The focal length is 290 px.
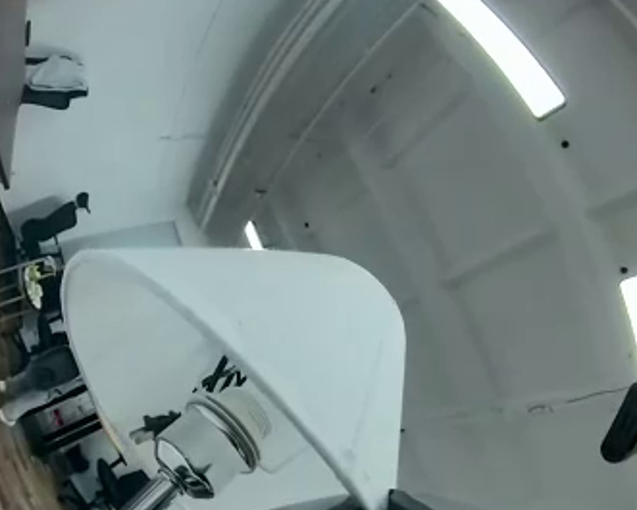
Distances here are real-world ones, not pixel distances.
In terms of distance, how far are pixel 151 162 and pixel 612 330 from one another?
212.48 inches

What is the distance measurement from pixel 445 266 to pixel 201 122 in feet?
11.308

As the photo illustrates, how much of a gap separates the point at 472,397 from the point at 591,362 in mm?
1354

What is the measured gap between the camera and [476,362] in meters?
2.617

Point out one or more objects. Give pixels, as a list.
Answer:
- white lampshade [274, 333]

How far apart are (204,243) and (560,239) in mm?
4766

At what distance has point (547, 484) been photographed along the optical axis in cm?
184.3

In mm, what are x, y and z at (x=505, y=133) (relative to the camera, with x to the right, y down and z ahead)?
(1567, -1180, 2301)

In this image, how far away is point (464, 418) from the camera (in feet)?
8.853

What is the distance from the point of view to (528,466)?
6.730ft

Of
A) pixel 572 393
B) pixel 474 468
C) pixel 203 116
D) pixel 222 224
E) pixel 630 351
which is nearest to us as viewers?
pixel 630 351

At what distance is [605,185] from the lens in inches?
65.35

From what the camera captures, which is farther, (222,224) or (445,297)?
(222,224)

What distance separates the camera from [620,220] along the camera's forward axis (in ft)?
5.156

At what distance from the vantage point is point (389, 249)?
134.57 inches

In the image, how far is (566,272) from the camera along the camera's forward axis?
6.332 ft

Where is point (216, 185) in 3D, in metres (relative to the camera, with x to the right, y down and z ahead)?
(-1.411, -0.991, 4.195)

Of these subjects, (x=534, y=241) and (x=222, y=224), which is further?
(x=222, y=224)
